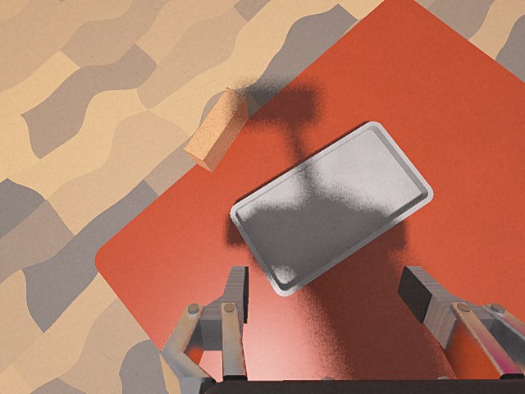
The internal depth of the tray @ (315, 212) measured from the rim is 8 mm.
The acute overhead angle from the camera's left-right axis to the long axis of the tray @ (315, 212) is 32 deg.
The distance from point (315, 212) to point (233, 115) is 102 mm.
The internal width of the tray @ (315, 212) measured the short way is 73 mm.
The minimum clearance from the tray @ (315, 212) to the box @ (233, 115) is 37 mm.
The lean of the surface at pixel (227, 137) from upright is 0 deg.
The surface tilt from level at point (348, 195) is 0 deg.
